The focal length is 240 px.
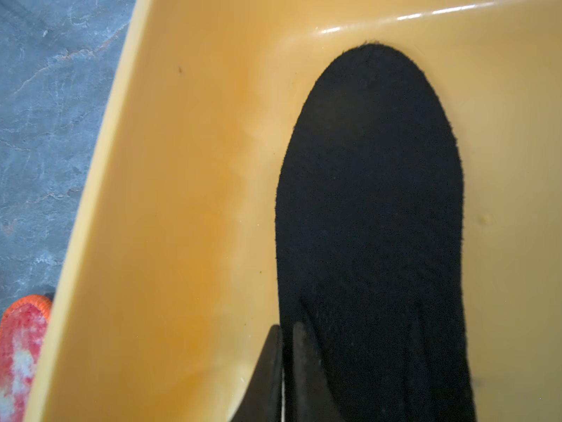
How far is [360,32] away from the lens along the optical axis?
4.62 inches

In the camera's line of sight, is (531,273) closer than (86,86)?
Yes

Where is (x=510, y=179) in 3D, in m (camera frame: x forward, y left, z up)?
(0.092, -0.090, 0.012)

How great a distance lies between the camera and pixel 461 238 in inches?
3.65

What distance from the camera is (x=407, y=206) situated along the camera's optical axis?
0.099 meters

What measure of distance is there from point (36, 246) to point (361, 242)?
0.792ft

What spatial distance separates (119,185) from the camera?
72mm

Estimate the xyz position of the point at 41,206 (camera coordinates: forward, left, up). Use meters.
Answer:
(0.194, 0.193, 0.003)

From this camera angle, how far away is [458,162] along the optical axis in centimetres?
9.7

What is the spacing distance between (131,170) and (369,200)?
0.091 metres

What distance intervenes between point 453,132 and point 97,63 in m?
0.272

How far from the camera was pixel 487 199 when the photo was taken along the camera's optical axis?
0.305ft

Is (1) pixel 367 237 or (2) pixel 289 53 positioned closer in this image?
(1) pixel 367 237

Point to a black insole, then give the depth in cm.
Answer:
[372,182], 10.4 cm

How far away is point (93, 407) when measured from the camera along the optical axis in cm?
7.0

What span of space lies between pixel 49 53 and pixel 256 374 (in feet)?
1.092

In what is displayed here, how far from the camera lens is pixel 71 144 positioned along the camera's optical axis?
0.646 ft
